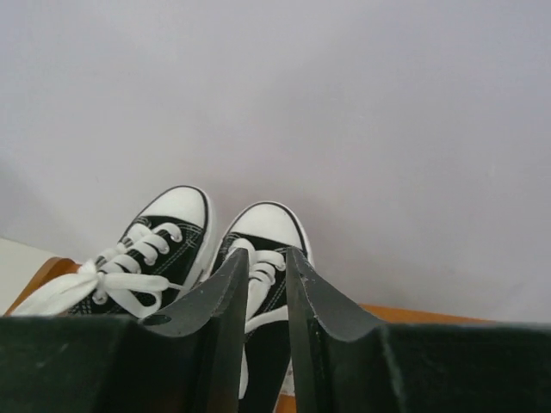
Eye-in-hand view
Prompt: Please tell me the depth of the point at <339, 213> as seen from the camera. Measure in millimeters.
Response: 383

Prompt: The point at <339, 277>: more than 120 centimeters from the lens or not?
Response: nope

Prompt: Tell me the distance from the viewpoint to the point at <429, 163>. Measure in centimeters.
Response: 30.8

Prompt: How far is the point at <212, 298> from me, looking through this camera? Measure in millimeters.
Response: 89

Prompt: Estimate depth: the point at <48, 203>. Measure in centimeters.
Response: 56.3

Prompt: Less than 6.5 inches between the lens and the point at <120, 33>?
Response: nope

